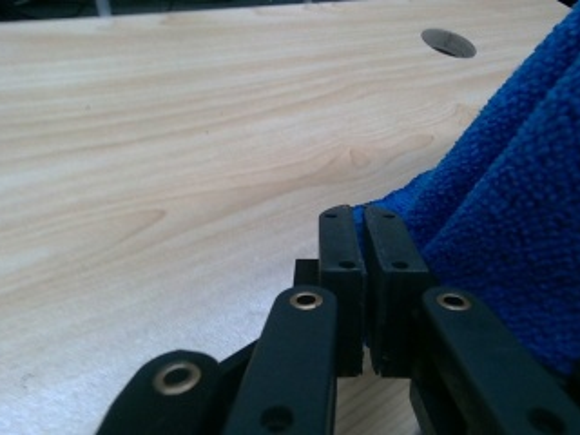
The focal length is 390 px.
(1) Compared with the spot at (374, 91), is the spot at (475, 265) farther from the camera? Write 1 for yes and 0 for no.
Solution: 0
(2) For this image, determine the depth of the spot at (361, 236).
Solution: 10.6 centimeters
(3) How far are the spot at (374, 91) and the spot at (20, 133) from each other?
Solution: 20.1 centimeters
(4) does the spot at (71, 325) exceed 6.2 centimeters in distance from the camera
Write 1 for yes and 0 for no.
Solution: 1
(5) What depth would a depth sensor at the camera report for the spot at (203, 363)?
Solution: 6.0 centimeters
